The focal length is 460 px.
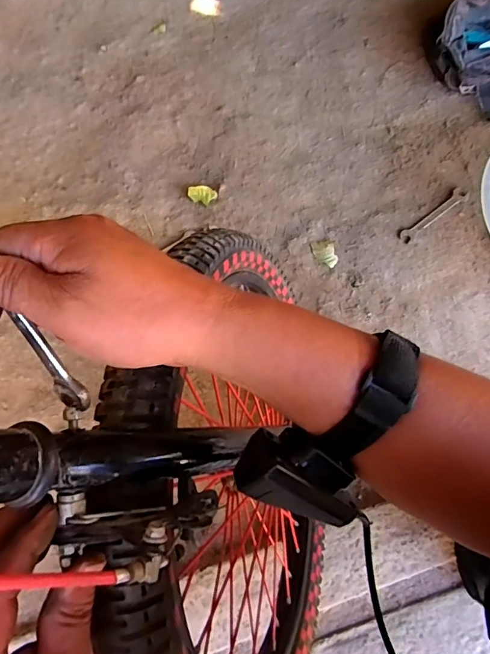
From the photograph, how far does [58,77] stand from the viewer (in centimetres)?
92.2

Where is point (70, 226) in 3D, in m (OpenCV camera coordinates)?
(-0.082, -0.048, 0.217)

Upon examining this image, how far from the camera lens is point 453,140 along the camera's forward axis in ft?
2.797

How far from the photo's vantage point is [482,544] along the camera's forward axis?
0.837 ft

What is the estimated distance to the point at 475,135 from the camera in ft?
2.777

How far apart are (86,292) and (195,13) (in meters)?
0.969

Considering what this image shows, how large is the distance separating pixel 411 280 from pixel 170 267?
0.655 meters

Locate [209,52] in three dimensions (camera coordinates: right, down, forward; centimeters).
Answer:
(-7.3, -56.1, 91.2)

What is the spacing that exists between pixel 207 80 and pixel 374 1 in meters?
0.392

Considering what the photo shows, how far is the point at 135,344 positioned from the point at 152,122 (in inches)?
31.57

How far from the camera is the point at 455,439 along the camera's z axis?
0.222 metres

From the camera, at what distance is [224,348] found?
0.720 ft

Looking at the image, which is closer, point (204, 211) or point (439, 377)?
point (439, 377)

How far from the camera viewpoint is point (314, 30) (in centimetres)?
91.3

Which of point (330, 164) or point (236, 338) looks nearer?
point (236, 338)

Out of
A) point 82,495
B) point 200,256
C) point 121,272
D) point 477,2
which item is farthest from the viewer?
point 477,2

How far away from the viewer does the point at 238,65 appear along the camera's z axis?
903 millimetres

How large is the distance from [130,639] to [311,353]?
199 mm

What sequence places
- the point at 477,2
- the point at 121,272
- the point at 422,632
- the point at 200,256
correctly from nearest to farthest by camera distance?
the point at 121,272, the point at 200,256, the point at 422,632, the point at 477,2

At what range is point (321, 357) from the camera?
225 mm

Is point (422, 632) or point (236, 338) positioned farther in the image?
point (422, 632)

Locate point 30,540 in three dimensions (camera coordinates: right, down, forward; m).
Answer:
(-0.107, 0.106, 0.240)

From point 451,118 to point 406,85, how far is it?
11.3cm
